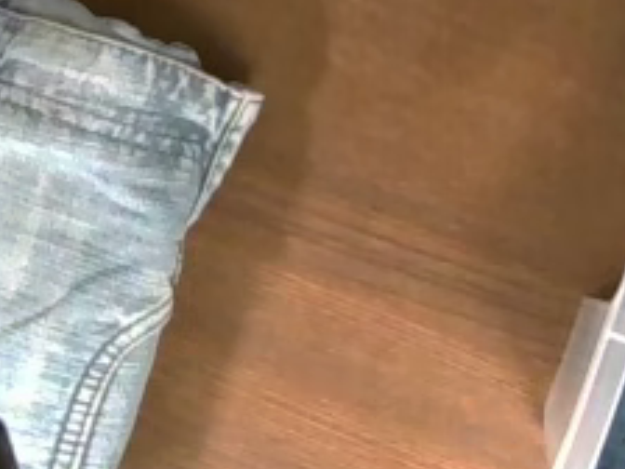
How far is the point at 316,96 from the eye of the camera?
0.396 metres

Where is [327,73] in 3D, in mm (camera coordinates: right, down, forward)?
(7, -70, 395)

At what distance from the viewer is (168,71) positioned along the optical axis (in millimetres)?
348

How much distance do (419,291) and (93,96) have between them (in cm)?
15.5

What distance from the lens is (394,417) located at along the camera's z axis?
0.400 meters

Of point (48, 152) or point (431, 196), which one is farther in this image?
point (431, 196)

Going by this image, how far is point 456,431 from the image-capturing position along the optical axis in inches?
15.64

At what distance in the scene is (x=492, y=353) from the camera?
0.394m

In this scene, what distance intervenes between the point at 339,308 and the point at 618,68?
0.161 meters

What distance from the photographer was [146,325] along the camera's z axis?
362 millimetres

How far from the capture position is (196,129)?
0.356m

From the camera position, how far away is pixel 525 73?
0.385 m

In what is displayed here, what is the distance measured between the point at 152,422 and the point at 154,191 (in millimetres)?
112

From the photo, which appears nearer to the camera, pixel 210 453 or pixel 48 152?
pixel 48 152

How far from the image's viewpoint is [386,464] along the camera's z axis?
0.402 meters

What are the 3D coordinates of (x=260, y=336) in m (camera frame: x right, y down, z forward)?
(-0.020, 0.043, 0.404)

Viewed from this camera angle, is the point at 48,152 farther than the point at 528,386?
No

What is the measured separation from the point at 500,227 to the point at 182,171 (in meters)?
0.136

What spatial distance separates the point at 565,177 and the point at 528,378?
8.9 cm

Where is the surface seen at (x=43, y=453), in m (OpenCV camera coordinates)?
(-0.097, 0.080, 0.368)

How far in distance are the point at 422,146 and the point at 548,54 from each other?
0.069 meters
